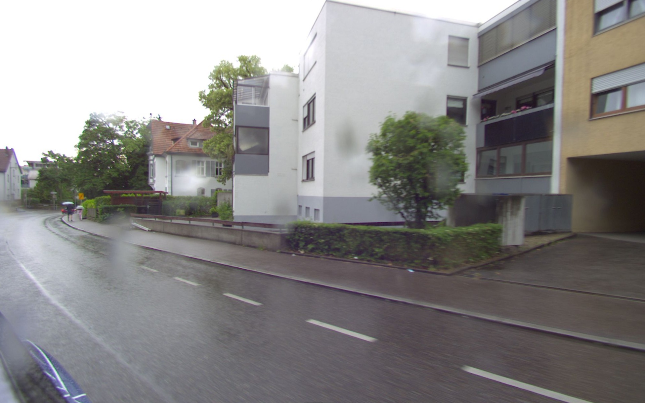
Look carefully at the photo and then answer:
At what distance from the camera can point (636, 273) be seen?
637 centimetres

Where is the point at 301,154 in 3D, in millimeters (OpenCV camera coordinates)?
(-950, -2561, 19275)

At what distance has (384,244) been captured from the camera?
7.76 metres

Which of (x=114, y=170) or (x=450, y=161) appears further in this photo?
(x=114, y=170)

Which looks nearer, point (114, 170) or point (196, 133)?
point (196, 133)

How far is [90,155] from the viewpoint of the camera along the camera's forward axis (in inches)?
1892

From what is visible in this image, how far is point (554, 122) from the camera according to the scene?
497 inches

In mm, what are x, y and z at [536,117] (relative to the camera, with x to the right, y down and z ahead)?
(8628, -3188, 13177)

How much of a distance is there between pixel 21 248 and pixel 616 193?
22592mm

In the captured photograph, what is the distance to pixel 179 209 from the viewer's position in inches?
1199

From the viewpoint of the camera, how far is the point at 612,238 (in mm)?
10740

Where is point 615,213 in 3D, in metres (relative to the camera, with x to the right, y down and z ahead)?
(11.42, 0.47, 12.83)

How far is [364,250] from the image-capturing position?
26.9ft

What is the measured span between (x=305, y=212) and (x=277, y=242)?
27.3 ft

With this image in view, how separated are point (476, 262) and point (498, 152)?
1167 centimetres

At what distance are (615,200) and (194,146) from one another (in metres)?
44.7

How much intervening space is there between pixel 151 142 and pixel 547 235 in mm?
58069

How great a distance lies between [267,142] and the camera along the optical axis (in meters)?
19.8

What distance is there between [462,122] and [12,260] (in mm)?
12706

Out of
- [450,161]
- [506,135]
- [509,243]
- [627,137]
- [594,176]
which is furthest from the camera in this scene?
[506,135]

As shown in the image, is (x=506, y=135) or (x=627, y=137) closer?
(x=627, y=137)

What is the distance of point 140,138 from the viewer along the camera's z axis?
5335cm

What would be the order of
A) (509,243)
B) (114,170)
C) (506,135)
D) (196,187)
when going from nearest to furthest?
(509,243)
(506,135)
(196,187)
(114,170)
